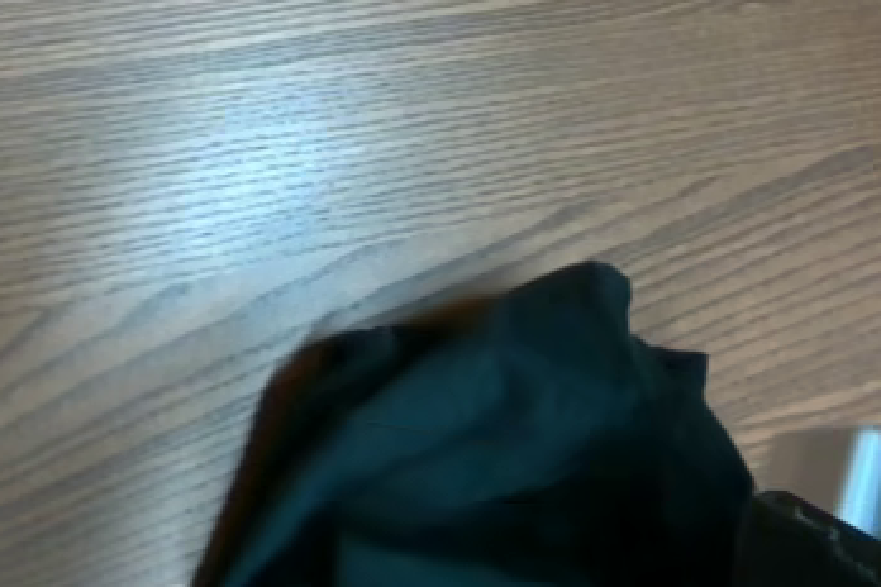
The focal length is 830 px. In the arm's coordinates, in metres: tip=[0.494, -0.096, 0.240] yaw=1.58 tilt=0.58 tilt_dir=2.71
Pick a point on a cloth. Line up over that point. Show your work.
Cloth: at (502, 484)
Going straight down, the gripper lands at: (180, 348)
Offset right in the picture ~ 0.122 m
Offset up in the picture ~ -0.051 m
Picture right, in the arm's axes = (cos(yaw), sin(yaw)) = (cos(1.58), sin(1.58)) = (-0.009, 1.000)
Picture up, in the arm's axes = (-sin(yaw), cos(yaw)) = (-1.000, -0.009)
Move = offset right * picture right + offset up * picture up = 0.122 * (-0.009, 1.000) + (-0.051) * (-1.000, -0.009) = (0.050, 0.122) m
Goal = tip + move = (0.494, -0.096) + (0.050, 0.122) = (0.544, 0.026) m
Distance to move = sqrt(0.050**2 + 0.122**2) = 0.132 m
Lined up to begin with (within 0.02 m)? 0.132 >= 0.02, so no
